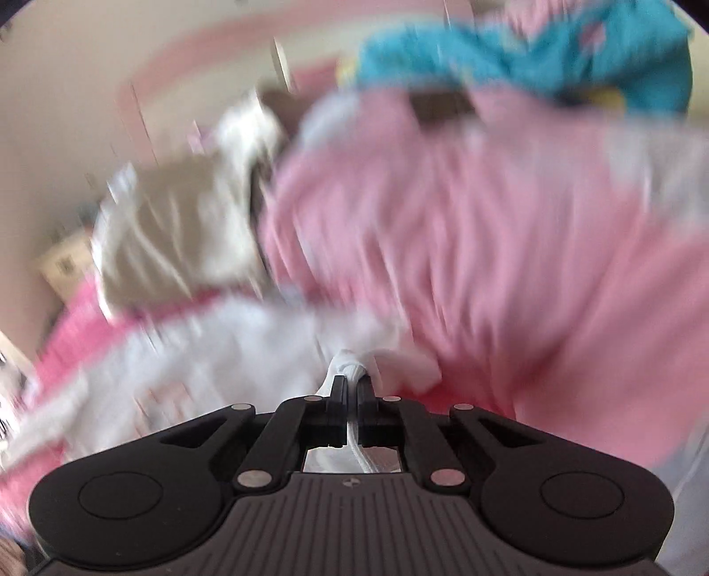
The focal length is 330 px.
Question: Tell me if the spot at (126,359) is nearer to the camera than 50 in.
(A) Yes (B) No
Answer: (A)

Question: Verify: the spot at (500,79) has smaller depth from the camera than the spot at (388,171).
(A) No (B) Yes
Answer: (A)

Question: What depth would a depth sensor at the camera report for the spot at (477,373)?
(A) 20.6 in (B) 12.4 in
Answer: (B)

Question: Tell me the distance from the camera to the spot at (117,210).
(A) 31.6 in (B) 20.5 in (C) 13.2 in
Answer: (B)

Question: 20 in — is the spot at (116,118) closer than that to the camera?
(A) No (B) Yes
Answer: (A)

